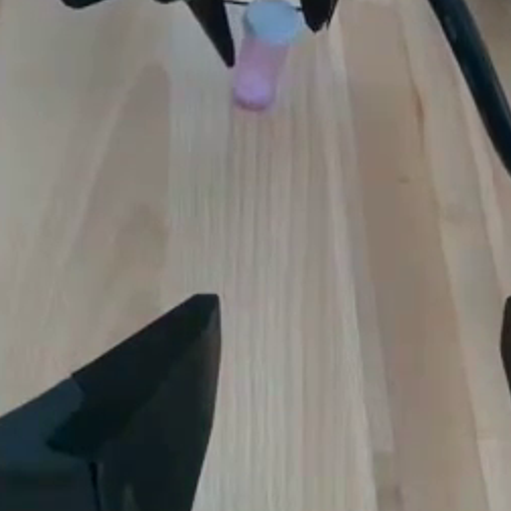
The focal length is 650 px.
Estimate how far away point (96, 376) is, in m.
0.076
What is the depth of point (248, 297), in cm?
31.1
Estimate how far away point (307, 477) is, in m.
0.277
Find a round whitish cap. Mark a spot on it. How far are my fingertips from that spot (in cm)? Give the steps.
Where the fingertips would meet: pixel (361, 332), depth: about 10.9 cm
Round whitish cap: pixel (272, 21), depth: about 31.8 cm
Forward = object depth - fingertip depth = 31.8 - 10.9 = 20.9 cm
Right of the fingertips: about -2.3 cm
Down from the fingertips: about -11.6 cm
Distance = sqrt(forward^2 + right^2 + down^2) = sqrt(20.9^2 + (-2.3)^2 + (-11.6)^2) = 24.0 cm
